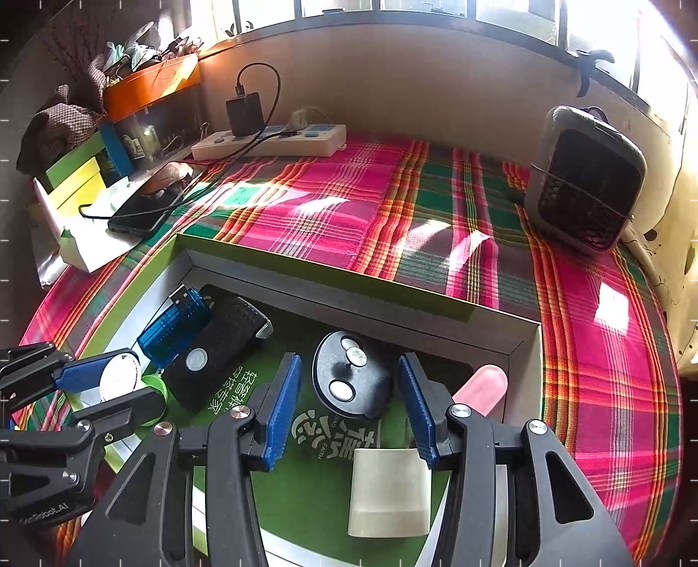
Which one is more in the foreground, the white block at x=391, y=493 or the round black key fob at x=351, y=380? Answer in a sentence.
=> The white block is the nearer one.
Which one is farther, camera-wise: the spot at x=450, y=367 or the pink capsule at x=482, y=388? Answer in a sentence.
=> The spot at x=450, y=367, it's more distant.
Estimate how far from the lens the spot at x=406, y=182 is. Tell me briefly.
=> 26.7 cm or so.
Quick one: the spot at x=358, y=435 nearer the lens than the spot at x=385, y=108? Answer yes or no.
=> Yes.
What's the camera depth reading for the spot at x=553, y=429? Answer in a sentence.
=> The depth is 10.5 cm.
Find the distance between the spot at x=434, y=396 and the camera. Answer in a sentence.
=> I'd say 8.5 cm.
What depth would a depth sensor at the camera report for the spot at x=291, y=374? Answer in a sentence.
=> I'd say 10.0 cm.
